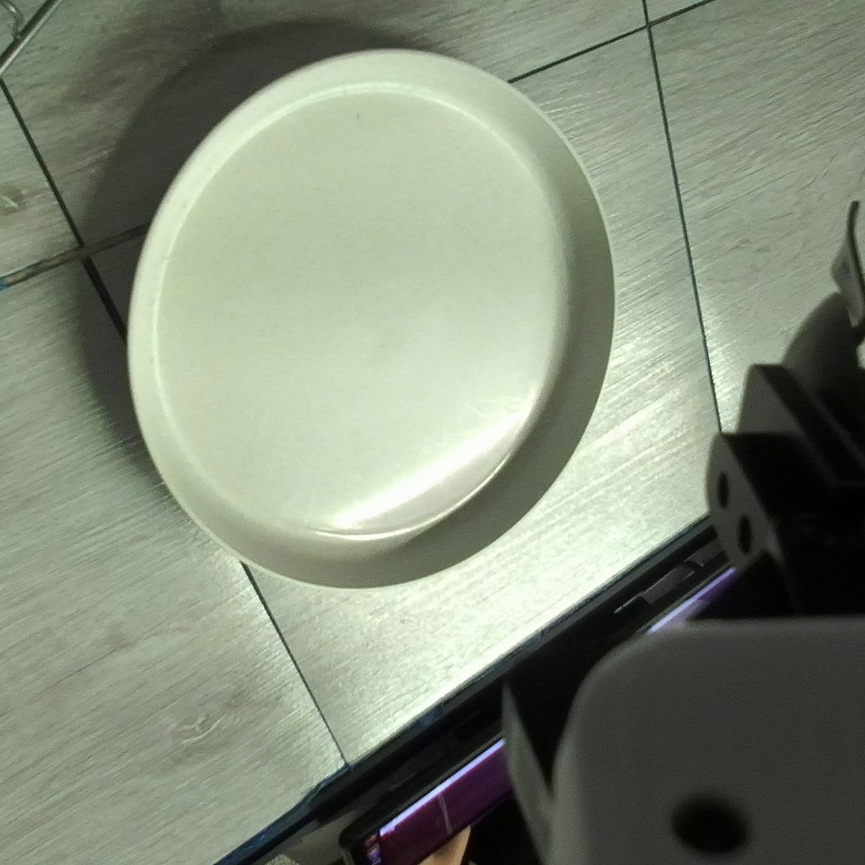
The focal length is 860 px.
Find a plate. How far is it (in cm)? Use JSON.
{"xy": [369, 325], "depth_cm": 41.7}
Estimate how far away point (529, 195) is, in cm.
44.4
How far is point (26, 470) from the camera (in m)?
0.354
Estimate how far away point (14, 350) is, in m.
0.340
